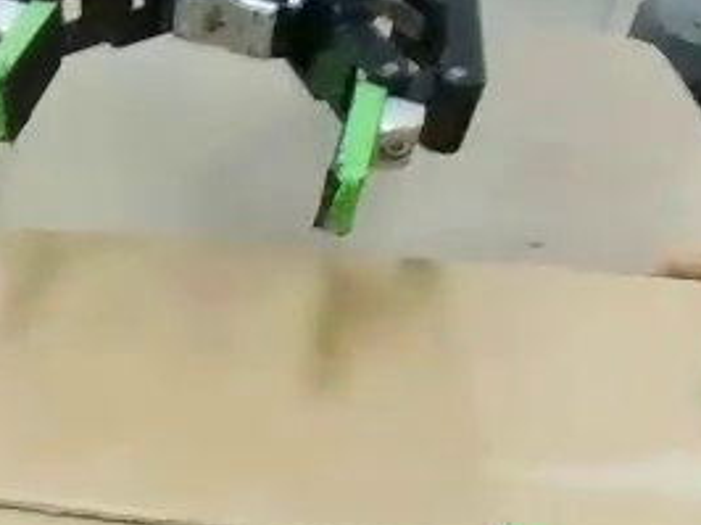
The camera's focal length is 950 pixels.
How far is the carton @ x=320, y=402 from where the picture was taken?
26.6 cm

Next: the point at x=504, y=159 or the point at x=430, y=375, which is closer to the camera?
The point at x=430, y=375

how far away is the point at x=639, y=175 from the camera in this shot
60.7 cm

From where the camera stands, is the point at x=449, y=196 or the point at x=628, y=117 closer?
The point at x=449, y=196

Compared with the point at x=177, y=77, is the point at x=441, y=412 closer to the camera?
Yep

